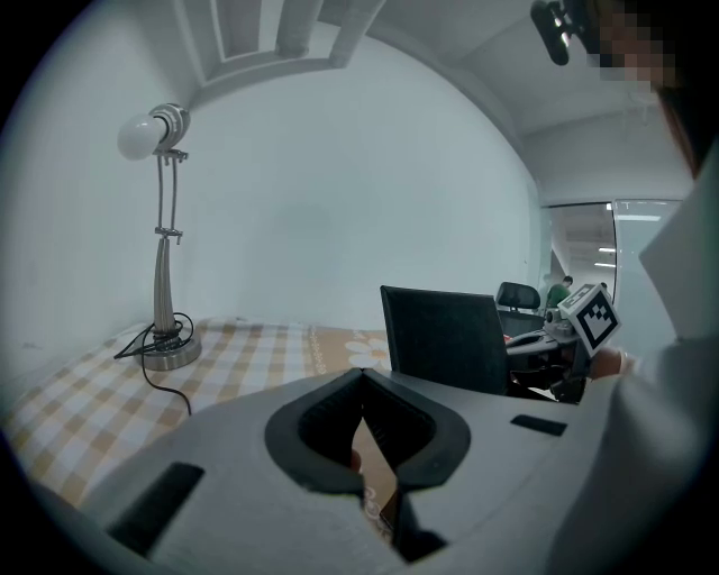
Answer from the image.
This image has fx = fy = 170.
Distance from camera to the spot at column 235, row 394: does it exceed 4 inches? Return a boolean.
True

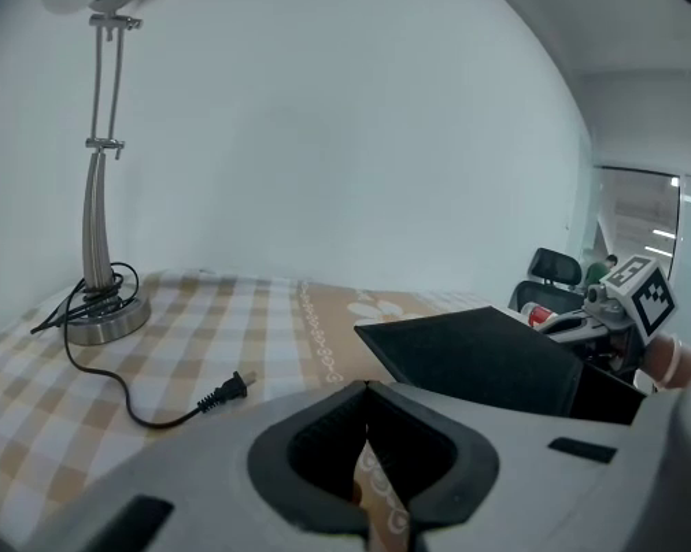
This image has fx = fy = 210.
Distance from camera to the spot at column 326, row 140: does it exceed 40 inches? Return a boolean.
False

